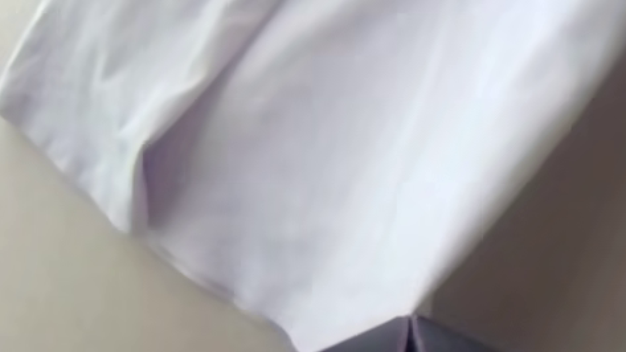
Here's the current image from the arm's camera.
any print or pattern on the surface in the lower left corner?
No, it looks plain beige with no visible pattern.
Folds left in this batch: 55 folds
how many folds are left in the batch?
There are 55 folds left in the batch.
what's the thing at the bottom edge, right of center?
Dark gray gripper fingertips
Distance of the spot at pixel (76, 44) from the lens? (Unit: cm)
26.6 cm
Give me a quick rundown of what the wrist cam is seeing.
A pale white fabric with a lavender tint fills most of the view, with a fold toward the left. Dark gripper fingers meet at its lower corner, and it's over a plain beige surface. The right side of the frame is a darker brown area.
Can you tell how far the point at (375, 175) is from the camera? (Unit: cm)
20.7 cm
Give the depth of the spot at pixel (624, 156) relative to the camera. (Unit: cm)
17.7 cm
